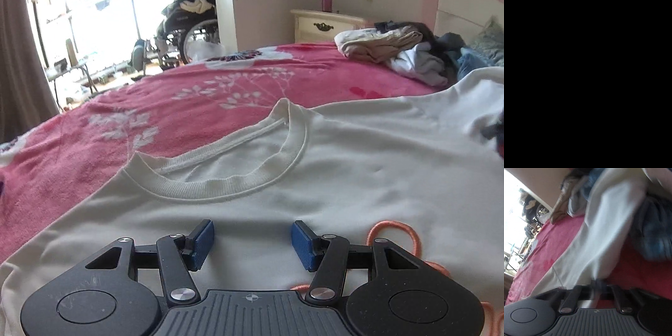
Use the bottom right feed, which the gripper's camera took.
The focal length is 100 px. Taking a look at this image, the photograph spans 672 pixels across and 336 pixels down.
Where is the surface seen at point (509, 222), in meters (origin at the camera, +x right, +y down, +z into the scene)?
(-2.179, -0.826, 2.209)

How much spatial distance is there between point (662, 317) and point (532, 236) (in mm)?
2174

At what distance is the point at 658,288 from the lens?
0.100 m

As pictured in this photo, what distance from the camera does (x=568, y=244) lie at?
0.918 ft

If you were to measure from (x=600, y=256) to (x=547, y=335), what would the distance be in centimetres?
9.9

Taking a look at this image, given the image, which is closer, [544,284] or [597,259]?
[597,259]

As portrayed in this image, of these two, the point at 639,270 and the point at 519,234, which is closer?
the point at 639,270

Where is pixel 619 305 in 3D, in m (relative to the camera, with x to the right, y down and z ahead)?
(0.020, 0.035, 0.060)

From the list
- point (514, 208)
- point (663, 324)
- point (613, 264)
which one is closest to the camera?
point (663, 324)

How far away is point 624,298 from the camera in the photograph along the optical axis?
6.9 cm

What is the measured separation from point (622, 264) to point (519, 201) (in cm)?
210.7

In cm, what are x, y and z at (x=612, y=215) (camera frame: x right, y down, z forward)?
(2.9, -4.4, 11.7)

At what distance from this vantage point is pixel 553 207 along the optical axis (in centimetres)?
129.7

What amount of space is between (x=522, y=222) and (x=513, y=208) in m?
0.522

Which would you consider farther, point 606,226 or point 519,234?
point 519,234

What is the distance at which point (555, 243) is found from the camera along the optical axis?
0.333m

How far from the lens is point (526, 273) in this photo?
399 millimetres

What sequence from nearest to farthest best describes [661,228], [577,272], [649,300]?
[649,300], [661,228], [577,272]

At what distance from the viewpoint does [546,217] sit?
1.526 m

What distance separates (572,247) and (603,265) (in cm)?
12.5

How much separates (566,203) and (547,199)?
1.121m

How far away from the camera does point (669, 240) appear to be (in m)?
0.080

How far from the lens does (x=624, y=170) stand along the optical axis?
0.094m
